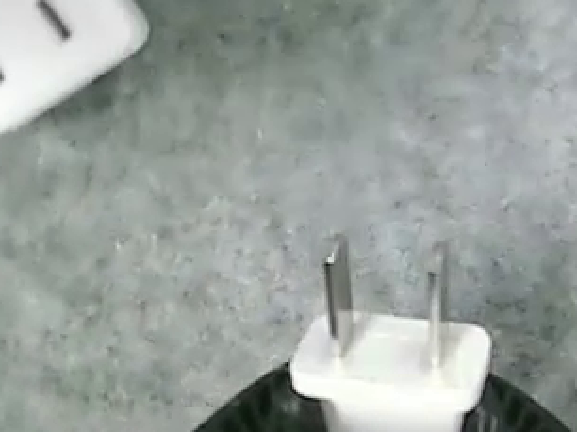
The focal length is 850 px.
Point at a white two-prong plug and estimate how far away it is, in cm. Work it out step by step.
Position in the image: (396, 380)
Endpoints: (291, 363), (462, 416)
Size in pixels = sqrt((462 - 291)^2 + (416 - 363)^2) = 179 px
Actual size: about 2.5 cm
Distance from the camera = focal length * actual size / size in pixels = 850 * 2.5 / 179 = 11.9 cm
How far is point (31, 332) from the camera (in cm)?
17.2
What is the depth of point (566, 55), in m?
0.18
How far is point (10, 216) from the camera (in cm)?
16.5
